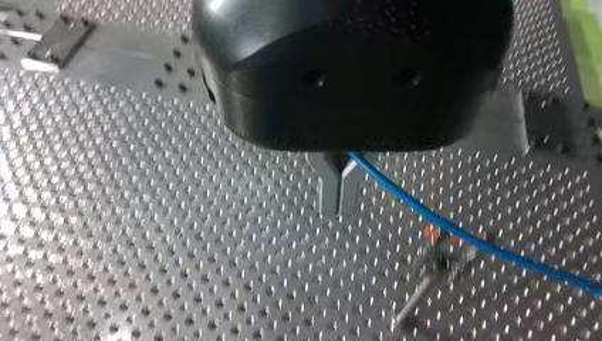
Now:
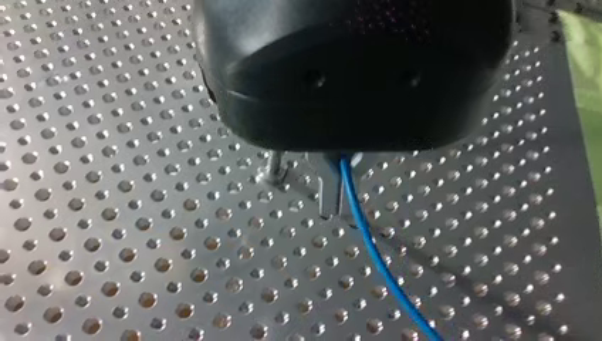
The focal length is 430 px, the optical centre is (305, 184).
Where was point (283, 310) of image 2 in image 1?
out of view
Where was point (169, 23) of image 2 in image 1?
[299, 199]
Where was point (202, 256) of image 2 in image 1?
out of view
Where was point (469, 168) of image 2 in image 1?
[547, 299]
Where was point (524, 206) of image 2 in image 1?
[594, 328]
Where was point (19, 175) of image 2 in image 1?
out of view
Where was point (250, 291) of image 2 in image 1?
out of view
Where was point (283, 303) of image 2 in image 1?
out of view
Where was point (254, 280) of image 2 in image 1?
out of view
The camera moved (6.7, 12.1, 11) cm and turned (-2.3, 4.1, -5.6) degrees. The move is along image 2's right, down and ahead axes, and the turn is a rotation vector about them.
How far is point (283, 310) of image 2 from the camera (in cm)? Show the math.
Same point in image 1: out of view, so can't triangulate
Depth by eye ≈ 23.5 cm
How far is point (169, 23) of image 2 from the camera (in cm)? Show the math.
Same point in image 1: (299, 199)
Lens distortion: small
Corrected for the turn = (299, 199) rotated by (2.3, -4.1, 5.6) degrees = (268, 180)
Parallax in y = 180 - 23 = 157 px
Pixels from centre = 180 - 184 = -4 px
Depth = (focal length × move down - pixels from centre × move ahead) / parallax = (430 × 12.1 - (-4) × 11) / 157 = (5203 - (-44)) / 157 = 5247 / 157 = 33.4 cm
